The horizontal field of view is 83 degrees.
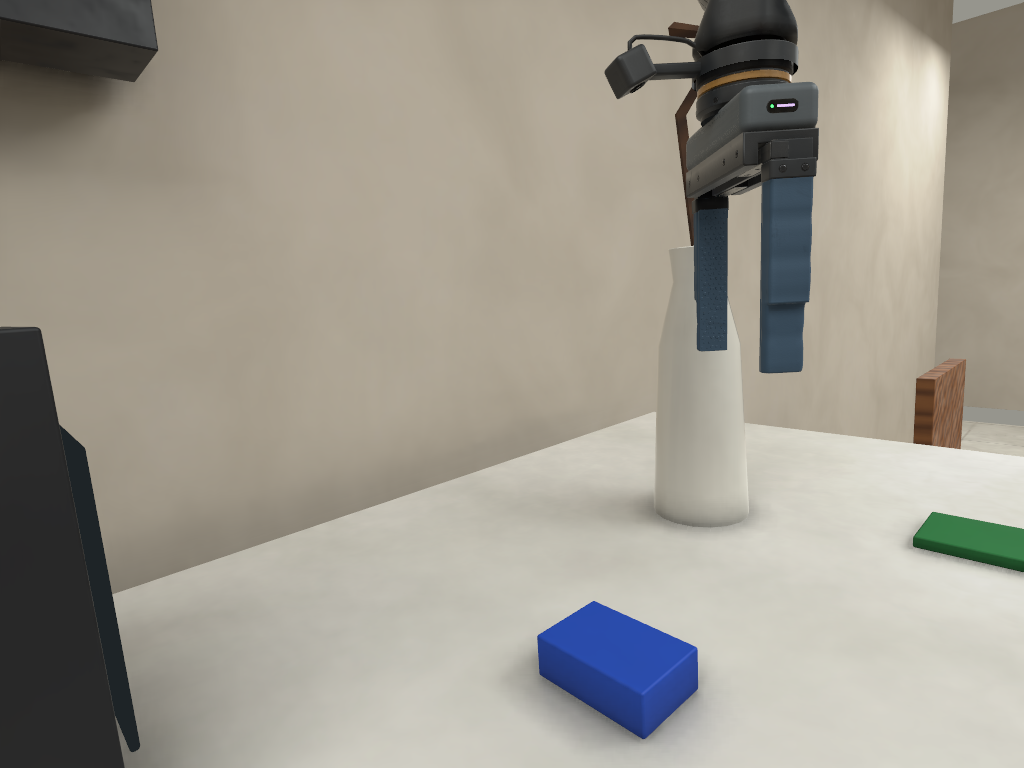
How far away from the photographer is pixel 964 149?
179.62 inches

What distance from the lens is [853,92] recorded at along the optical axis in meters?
2.439

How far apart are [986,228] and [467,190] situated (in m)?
5.209

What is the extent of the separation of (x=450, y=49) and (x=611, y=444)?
0.769 metres

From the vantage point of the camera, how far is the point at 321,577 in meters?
0.649

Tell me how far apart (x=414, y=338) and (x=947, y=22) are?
13.891ft

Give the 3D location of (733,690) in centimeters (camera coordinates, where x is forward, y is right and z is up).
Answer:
(43.1, 16.4, -22.7)

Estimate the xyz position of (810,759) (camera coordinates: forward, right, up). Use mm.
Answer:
(366, 188, -236)

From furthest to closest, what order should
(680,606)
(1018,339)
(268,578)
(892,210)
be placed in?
(1018,339)
(892,210)
(268,578)
(680,606)

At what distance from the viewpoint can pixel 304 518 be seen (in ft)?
2.941

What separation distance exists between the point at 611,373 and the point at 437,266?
1.847 ft

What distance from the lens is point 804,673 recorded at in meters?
0.444

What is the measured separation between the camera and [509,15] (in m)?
1.109

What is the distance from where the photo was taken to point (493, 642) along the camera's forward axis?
509 mm

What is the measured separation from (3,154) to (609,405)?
1.154 m

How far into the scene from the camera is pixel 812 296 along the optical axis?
2.284 m

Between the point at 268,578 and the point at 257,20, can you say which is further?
the point at 257,20

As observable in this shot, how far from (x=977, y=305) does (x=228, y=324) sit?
5.665m

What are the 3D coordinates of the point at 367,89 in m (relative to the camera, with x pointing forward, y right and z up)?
(0.918, -0.228, 0.465)

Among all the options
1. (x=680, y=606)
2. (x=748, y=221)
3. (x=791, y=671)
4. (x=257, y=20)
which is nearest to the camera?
(x=791, y=671)

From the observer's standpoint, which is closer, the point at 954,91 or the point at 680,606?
the point at 680,606

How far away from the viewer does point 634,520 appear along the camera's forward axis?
750 mm

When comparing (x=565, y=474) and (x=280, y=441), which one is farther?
(x=565, y=474)
